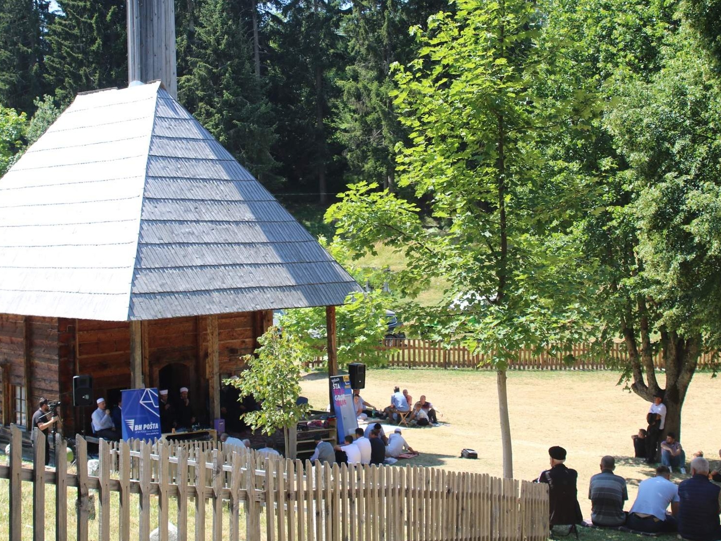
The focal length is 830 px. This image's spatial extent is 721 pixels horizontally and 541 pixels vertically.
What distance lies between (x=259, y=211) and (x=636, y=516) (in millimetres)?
9985

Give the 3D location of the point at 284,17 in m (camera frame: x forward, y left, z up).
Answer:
(61.58, 5.69, 18.88)

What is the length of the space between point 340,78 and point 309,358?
47374 mm

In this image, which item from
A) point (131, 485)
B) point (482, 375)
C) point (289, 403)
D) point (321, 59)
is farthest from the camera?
point (321, 59)

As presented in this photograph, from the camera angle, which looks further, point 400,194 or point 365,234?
point 400,194

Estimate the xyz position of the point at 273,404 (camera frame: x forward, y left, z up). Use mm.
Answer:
(13379, 1411, -2176)

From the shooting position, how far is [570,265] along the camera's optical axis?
11305 millimetres

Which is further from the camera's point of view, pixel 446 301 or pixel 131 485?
pixel 446 301

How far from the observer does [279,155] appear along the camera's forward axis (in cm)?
5973

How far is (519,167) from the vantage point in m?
10.6

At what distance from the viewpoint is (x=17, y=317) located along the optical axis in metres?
16.5

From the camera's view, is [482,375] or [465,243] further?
[482,375]

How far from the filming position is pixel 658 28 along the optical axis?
18864 millimetres

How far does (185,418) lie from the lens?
646 inches

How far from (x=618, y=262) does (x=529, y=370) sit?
49.3ft

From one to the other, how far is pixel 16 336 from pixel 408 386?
1502 cm

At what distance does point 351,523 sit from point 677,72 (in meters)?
11.6

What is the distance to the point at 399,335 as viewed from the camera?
3541 centimetres

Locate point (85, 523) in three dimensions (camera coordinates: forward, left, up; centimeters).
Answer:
(558, 186, -171)

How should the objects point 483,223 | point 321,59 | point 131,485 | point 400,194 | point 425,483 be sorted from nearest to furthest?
point 131,485 → point 425,483 → point 483,223 → point 400,194 → point 321,59

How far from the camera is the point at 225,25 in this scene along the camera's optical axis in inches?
2104

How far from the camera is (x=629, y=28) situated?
19691mm

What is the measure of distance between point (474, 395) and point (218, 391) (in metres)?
12.8
